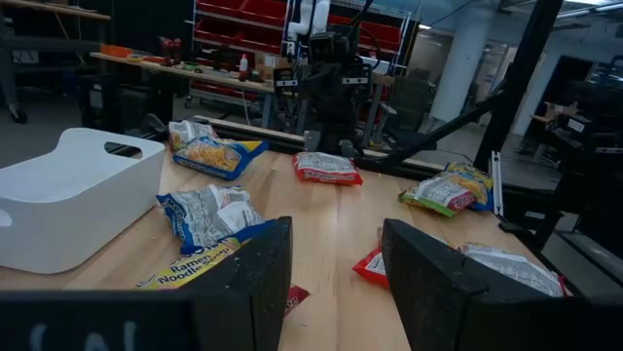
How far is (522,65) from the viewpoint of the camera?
65.2 centimetres

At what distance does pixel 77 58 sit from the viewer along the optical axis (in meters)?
3.250

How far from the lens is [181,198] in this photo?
0.405 metres

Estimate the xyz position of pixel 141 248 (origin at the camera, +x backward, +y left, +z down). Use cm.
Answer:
(-35.5, 19.6, 7.8)

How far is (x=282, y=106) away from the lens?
3250 millimetres

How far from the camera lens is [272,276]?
0.071 meters

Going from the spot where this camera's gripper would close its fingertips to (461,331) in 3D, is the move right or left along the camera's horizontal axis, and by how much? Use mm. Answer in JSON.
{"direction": "right", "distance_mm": 19}

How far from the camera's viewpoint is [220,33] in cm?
368.3

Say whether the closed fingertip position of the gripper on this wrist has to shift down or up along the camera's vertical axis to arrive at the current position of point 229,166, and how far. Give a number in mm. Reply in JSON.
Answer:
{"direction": "up", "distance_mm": 41}

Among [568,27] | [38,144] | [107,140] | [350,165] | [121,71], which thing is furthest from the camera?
[568,27]

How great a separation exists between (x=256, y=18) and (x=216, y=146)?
3.566 meters

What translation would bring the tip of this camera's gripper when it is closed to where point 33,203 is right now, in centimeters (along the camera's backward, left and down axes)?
(-15.4, 24.7, 0.2)

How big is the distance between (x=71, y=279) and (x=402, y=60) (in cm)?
475.1

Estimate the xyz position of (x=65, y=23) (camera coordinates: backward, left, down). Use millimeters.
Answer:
(-3352, 2668, -1664)

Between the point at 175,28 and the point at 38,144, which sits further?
the point at 175,28

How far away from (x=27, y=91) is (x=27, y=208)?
4165 millimetres

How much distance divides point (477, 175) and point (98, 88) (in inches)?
124.83

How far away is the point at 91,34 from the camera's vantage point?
348.7 centimetres

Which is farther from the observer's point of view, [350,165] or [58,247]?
[350,165]

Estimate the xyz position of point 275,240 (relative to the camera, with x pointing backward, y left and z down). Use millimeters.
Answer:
(-84, 10, 16)

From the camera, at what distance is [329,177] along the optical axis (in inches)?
24.61

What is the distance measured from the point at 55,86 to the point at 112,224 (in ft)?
13.465

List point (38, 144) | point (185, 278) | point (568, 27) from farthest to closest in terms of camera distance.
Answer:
point (568, 27), point (38, 144), point (185, 278)

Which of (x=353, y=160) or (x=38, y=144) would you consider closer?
(x=353, y=160)

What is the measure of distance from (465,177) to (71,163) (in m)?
0.680

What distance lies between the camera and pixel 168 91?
121.33 inches

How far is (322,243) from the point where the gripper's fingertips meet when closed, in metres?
0.335
